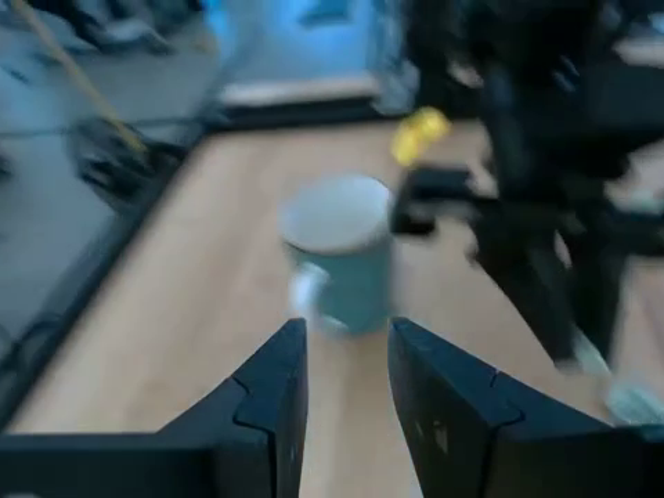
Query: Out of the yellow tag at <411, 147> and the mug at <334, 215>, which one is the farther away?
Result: the yellow tag
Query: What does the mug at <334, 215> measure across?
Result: 7.7cm
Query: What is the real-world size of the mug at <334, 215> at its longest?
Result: 13.1cm
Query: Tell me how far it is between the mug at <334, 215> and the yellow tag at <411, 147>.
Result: 29.3cm
